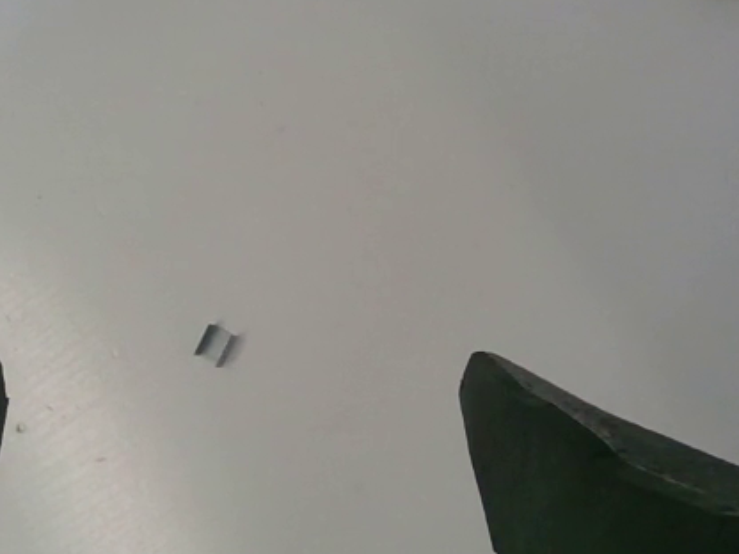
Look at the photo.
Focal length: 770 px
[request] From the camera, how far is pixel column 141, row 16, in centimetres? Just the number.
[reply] 38.2
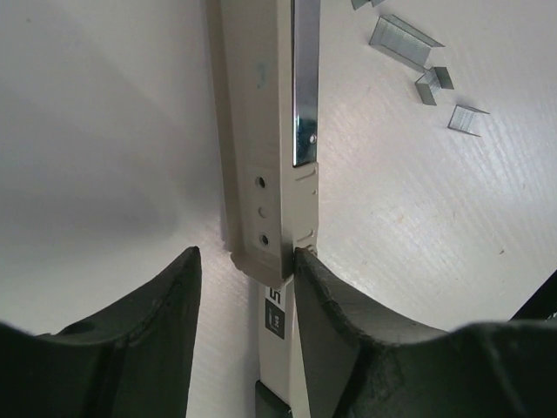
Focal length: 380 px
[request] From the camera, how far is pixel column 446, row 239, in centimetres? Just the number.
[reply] 23.5
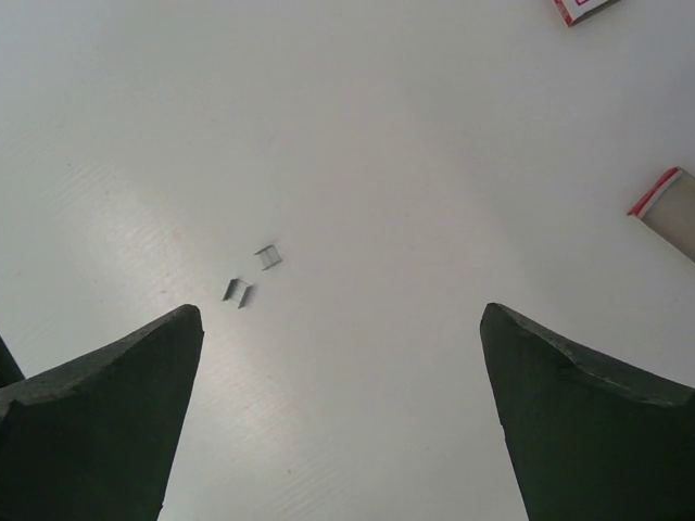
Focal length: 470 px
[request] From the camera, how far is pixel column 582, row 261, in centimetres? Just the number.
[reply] 28.7
